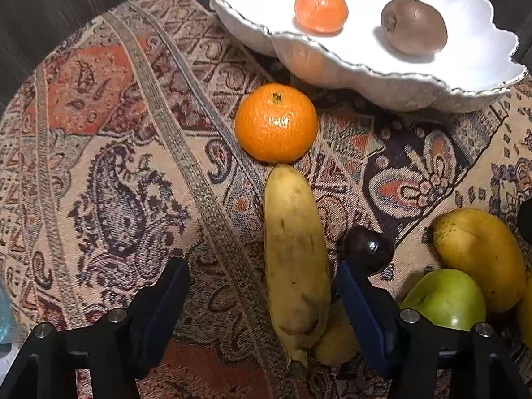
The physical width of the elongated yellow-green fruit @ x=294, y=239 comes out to 2.9 centimetres.
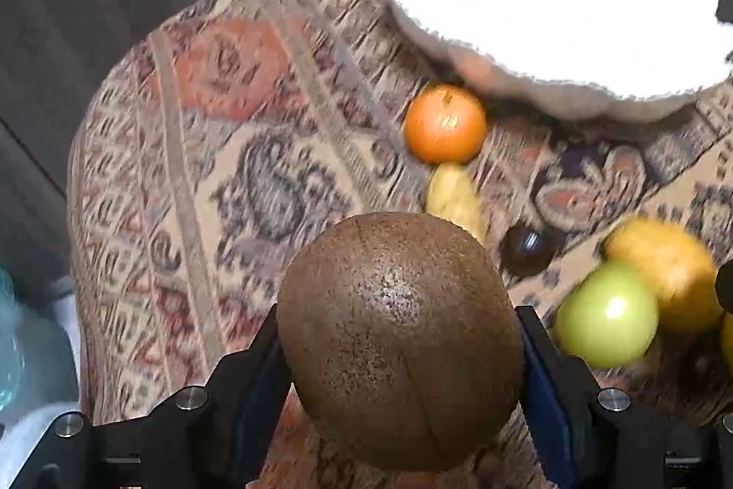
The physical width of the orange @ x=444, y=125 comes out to 4.7 centimetres.
